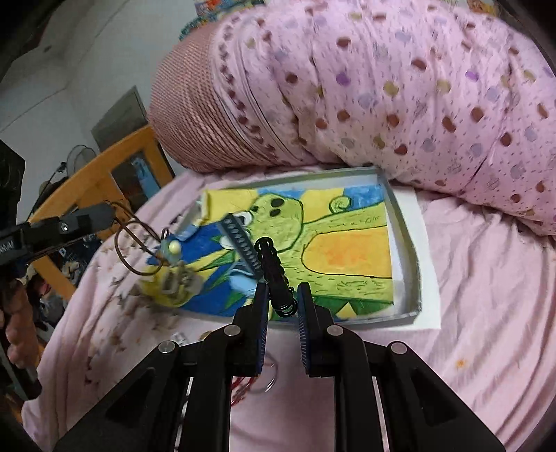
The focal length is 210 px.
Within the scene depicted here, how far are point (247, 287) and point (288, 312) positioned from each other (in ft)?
0.44

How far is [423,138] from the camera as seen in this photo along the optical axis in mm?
204

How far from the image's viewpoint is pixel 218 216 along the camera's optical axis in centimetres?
39.2

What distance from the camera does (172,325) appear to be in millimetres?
242

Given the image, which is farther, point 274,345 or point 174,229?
point 174,229

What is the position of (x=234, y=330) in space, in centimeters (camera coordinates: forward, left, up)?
(7.6, 1.8, -3.8)

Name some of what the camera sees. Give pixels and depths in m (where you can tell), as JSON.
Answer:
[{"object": "dark comb clip", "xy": [243, 243], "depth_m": 0.193}, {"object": "yellow wooden bed rail", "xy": [104, 173], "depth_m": 0.381}, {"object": "black coiled band", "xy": [274, 275]}, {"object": "large pink dotted quilt roll", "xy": [399, 87], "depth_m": 0.180}, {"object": "shallow grey tray", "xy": [399, 222], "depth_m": 0.234}, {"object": "clear clip", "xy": [173, 281]}]

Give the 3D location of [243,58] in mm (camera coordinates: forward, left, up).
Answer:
(241, 56, 269)

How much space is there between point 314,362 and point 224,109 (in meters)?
0.38

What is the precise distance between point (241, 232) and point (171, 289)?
145 mm

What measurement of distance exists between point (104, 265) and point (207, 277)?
0.28 meters

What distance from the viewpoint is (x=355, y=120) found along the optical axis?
0.804 feet

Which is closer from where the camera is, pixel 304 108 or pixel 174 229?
pixel 304 108

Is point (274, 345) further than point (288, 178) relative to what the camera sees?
No

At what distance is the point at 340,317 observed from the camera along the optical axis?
195 millimetres

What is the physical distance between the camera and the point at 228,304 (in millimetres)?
249

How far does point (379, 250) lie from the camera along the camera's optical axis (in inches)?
9.62

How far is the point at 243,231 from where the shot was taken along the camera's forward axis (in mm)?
191
